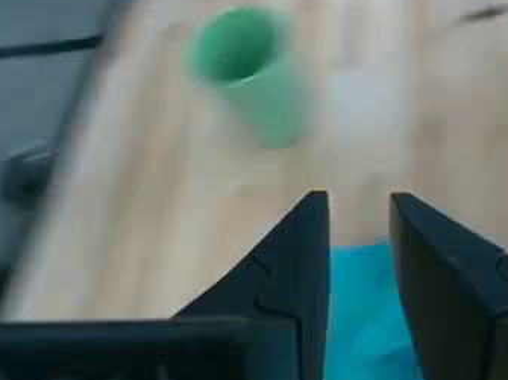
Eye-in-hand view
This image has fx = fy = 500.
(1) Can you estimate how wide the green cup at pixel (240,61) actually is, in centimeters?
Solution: 6.4 centimeters
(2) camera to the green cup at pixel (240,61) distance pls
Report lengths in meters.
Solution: 0.456 meters
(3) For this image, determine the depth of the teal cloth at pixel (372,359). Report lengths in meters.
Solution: 0.314 meters
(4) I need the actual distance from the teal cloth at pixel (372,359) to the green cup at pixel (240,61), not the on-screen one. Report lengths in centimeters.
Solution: 27.5 centimeters
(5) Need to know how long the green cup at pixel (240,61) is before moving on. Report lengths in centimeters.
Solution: 12.6 centimeters
